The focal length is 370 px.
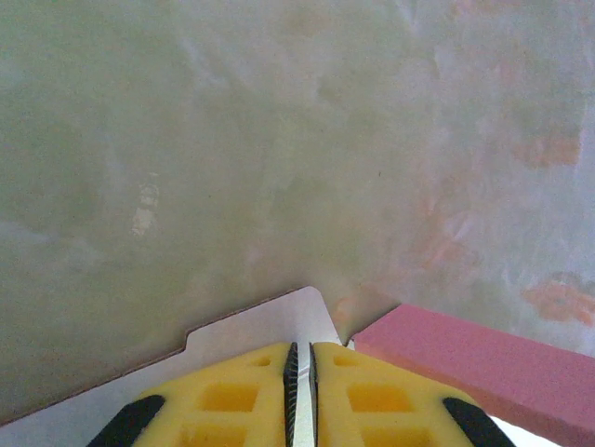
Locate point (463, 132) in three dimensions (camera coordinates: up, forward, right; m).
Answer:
(0.033, 0.132, 0.060)

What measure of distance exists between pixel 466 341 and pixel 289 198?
0.201ft

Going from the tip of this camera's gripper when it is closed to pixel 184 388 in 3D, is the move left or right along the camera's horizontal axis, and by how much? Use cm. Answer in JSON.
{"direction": "left", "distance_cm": 2.2}

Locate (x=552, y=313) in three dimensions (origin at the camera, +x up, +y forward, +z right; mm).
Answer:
(-54, 216, 152)

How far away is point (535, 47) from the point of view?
15.6 centimetres

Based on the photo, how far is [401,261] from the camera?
0.12 metres

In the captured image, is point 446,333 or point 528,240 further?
point 528,240

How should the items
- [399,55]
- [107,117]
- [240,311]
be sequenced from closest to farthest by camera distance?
[107,117] → [240,311] → [399,55]

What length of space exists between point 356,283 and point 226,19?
7.6 centimetres

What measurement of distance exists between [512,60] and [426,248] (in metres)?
0.09

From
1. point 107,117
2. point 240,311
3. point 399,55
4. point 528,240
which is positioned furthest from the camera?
point 528,240

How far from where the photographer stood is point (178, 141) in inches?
2.84

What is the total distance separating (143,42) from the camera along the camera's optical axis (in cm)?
6.6

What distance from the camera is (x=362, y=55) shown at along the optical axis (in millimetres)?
98

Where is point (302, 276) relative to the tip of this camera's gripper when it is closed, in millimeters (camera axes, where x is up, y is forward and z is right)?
(16, 1, 0)

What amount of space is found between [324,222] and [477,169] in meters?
0.08

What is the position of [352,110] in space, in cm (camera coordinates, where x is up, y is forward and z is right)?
(3.0, 9.8, 1.5)

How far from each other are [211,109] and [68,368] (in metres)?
0.06

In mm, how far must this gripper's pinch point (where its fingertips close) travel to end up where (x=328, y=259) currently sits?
22

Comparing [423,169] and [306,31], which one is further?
[423,169]

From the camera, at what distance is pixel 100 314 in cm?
6.8

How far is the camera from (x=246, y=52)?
0.256 ft

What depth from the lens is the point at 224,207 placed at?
0.08 m

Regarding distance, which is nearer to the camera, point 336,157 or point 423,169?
point 336,157

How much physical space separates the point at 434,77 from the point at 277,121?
6.3cm

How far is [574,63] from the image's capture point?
183 mm

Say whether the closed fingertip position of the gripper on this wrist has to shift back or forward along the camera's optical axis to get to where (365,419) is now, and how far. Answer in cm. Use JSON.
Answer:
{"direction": "back", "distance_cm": 3.8}
